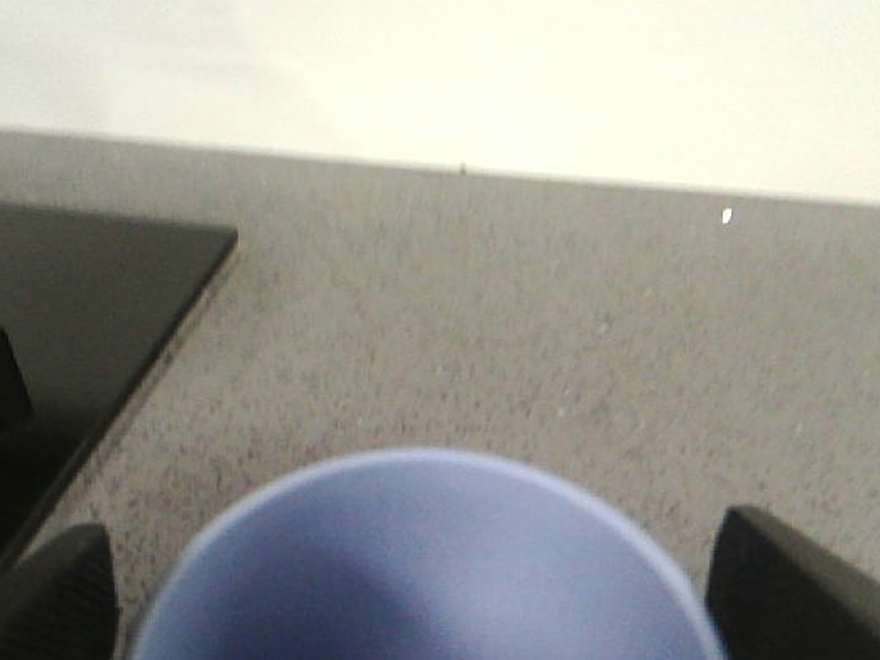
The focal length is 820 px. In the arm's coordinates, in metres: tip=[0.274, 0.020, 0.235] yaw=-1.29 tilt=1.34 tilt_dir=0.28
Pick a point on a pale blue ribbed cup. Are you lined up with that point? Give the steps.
Pale blue ribbed cup: pixel (399, 611)
Going straight down, the gripper lands: below the picture
Offset right in the picture ≈ -0.003 m
Offset up in the picture ≈ 0.021 m
Picture right, in the arm's axes = (cos(yaw), sin(yaw)) = (cos(-1.29), sin(-1.29)) = (0.277, -0.961)
Picture up, in the arm's axes = (-sin(yaw), cos(yaw)) = (0.961, 0.277)
Move = offset right * picture right + offset up * picture up = -0.003 * (0.277, -0.961) + 0.021 * (0.961, 0.277) = (0.019, 0.009) m
New position = tip + move = (0.274, 0.020) + (0.019, 0.009) = (0.293, 0.029) m
Distance to move = sqrt(0.019^2 + 0.009^2) = 0.021 m
Lined up (within 0.02 m)? 0.021 >= 0.02, so no
